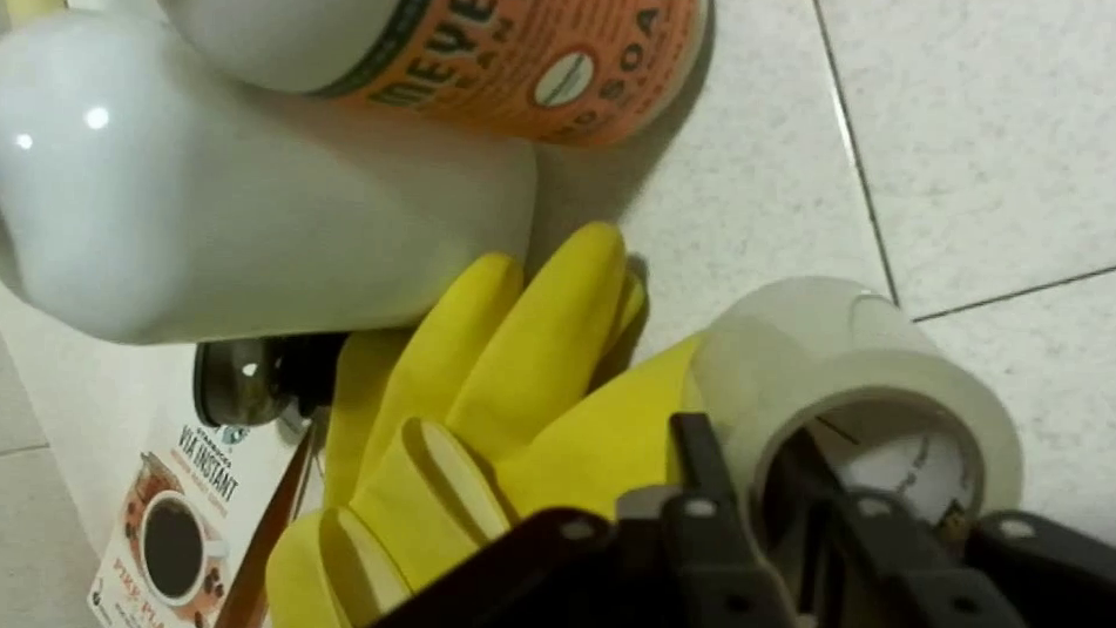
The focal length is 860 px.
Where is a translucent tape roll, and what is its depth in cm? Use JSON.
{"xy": [818, 363], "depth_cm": 14.8}
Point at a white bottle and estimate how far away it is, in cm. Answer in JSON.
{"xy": [191, 207], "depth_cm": 17.2}
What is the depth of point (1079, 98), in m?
0.18
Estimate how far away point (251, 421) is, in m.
0.29
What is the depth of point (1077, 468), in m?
0.19
